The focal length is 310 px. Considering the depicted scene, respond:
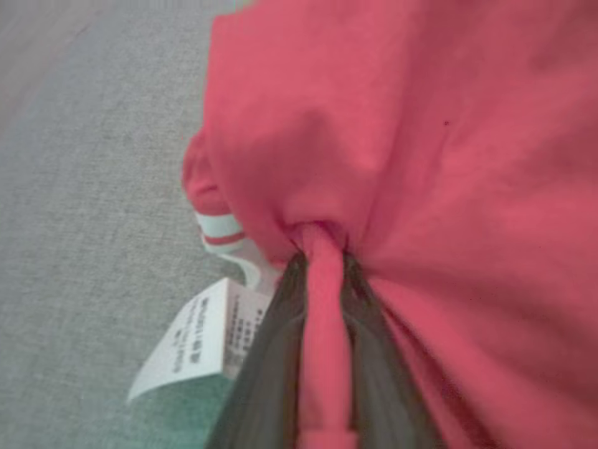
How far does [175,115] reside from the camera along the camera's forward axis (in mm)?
151

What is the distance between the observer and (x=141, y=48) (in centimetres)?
17.9

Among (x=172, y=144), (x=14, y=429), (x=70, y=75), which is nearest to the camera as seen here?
(x=14, y=429)

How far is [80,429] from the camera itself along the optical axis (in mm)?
98

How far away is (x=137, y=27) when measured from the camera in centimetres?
19.0

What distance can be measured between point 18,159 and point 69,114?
0.107 ft

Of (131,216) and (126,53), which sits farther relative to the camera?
(126,53)

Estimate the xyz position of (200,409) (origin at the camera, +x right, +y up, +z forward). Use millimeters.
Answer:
(-31, -59, 96)

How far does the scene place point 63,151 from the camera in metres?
0.15

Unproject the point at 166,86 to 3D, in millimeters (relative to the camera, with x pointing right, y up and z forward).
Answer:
(-67, 70, 161)

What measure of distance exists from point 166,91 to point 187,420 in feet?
0.48

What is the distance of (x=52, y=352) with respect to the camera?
0.11 m

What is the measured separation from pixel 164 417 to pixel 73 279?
0.212 feet

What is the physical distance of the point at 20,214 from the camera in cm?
14.0

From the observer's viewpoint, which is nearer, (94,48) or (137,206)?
(137,206)

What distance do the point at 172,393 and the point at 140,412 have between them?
0.43 inches

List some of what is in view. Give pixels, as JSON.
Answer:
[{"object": "garment", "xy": [484, 156]}, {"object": "white care label", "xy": [198, 343]}]

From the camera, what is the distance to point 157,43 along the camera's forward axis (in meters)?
0.18
